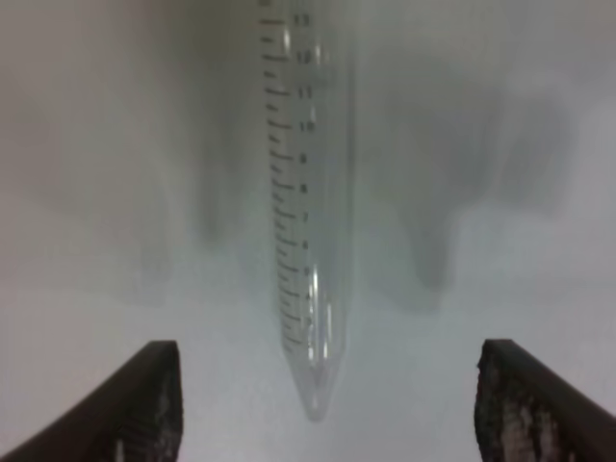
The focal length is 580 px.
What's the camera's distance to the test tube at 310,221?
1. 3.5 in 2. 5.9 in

2

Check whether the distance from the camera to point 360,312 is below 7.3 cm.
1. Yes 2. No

2

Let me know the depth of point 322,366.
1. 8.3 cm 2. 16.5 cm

2

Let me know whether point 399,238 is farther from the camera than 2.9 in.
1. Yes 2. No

1

